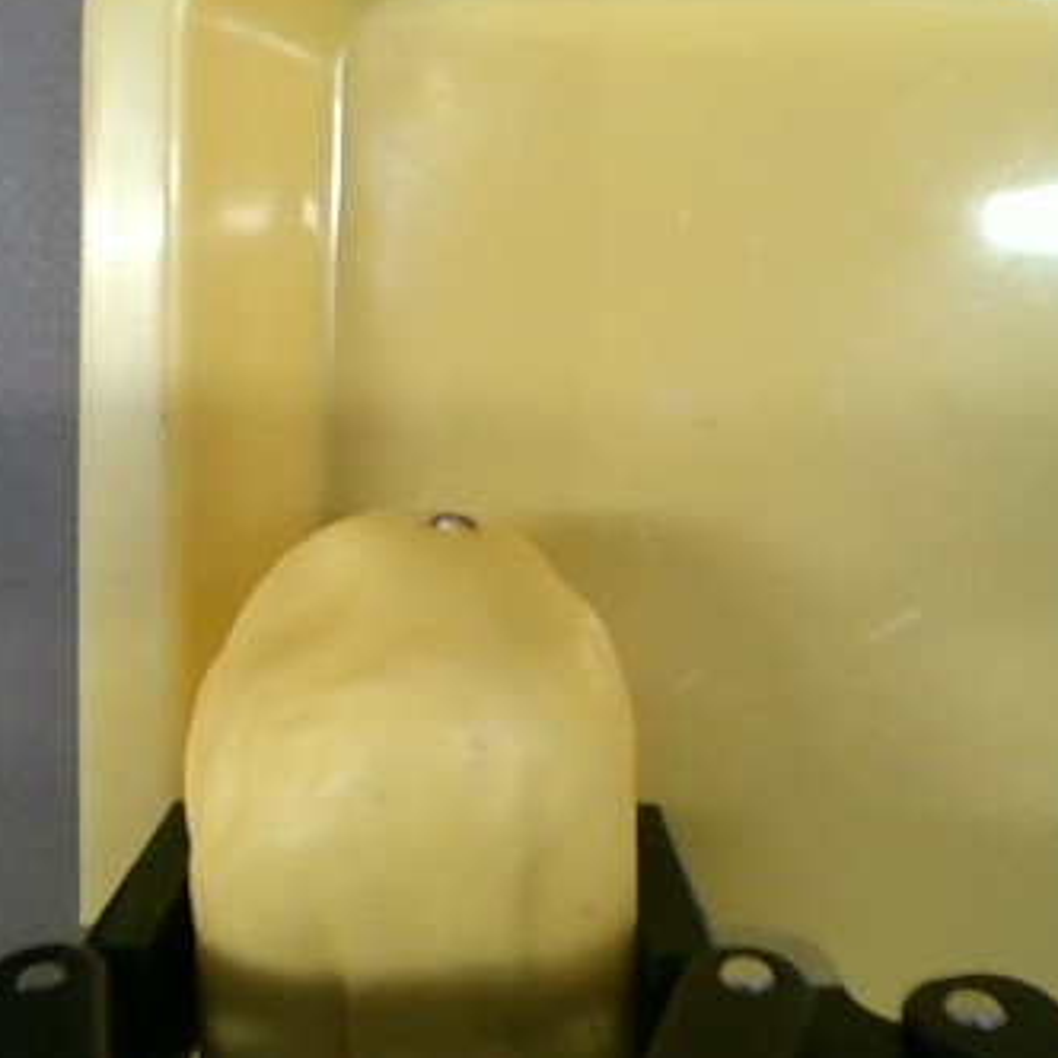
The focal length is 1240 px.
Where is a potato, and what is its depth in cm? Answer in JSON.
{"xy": [399, 804], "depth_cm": 12.1}
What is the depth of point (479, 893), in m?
0.122
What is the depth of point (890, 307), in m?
0.171
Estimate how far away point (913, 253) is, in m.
0.170
